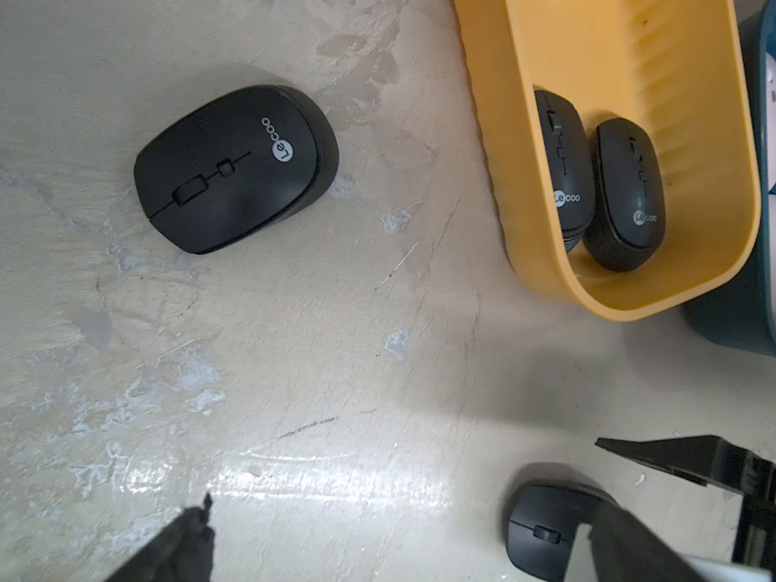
To make space for a caption beside the black mice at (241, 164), away from the black mouse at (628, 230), should the image be padded on the right or left edge?
Answer: left
To separate the black mouse from the black mice by inserting the gripper between them, on which side of the black mice does it enter in the image, right or left?
Answer: right
